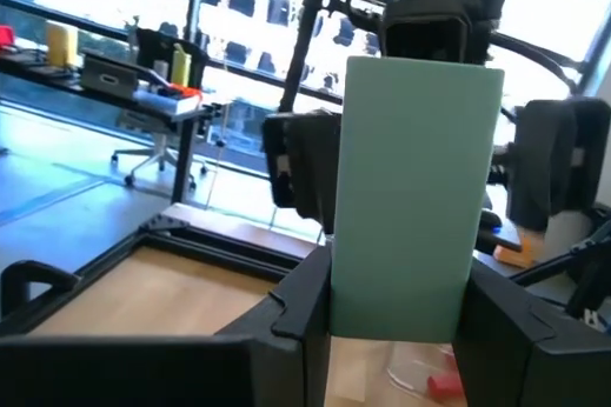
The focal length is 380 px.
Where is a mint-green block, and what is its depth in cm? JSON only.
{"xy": [420, 105], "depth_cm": 7.4}
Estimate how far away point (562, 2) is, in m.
2.85
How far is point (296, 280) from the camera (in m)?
0.08
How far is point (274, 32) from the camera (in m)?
2.98
